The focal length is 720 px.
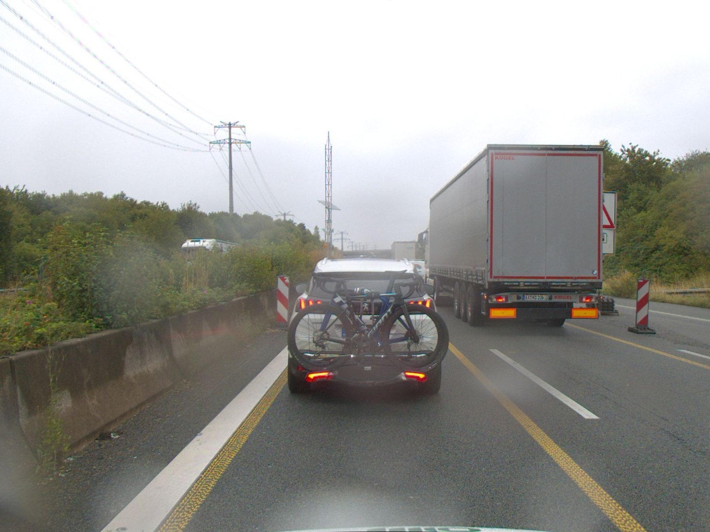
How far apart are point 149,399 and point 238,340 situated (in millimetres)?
4943

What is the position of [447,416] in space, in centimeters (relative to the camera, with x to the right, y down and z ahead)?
(94, 145, 724)

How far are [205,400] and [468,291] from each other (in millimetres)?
11909

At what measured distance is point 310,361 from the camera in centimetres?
734

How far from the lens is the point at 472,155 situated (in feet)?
49.7

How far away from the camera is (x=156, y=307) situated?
368 inches

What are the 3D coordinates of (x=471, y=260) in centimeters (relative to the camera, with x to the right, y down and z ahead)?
(292, -13, 1785)

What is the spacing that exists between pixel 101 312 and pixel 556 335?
1041 cm

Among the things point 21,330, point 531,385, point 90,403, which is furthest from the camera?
point 531,385

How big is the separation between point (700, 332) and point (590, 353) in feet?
17.6

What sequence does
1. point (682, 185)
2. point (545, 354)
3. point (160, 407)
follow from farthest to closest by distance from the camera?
point (682, 185)
point (545, 354)
point (160, 407)

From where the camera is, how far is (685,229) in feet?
126

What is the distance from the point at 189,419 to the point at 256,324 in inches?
320

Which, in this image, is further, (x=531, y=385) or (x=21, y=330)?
(x=531, y=385)

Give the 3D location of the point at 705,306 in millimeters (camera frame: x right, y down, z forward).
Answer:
(12958, 1437, 25997)

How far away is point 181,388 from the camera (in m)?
8.77

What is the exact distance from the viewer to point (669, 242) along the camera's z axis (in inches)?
1540

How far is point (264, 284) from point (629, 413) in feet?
34.7

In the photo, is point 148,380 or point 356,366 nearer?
point 356,366

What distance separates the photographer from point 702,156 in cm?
5010

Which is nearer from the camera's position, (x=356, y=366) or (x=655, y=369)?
(x=356, y=366)

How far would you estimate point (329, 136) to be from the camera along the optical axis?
64.4 meters

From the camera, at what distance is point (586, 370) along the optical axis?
412 inches
